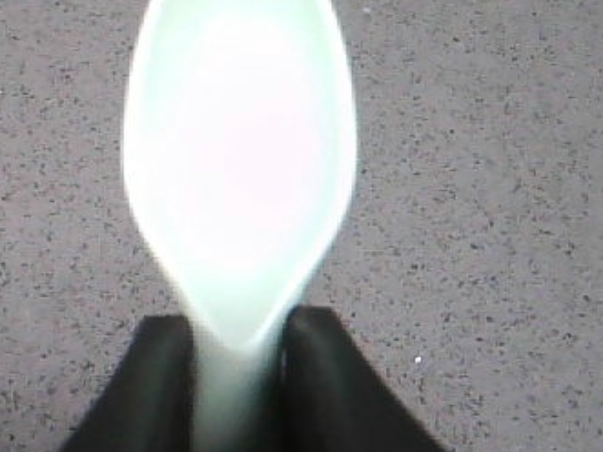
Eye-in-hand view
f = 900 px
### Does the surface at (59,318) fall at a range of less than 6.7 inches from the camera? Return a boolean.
false

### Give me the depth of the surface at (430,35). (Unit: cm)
about 48.1 centimeters

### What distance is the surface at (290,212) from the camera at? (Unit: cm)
about 13.6 centimeters

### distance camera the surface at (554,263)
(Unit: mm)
about 431 millimeters

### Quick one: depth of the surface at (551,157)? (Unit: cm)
about 45.8 centimeters

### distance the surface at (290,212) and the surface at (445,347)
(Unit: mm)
about 277 millimeters

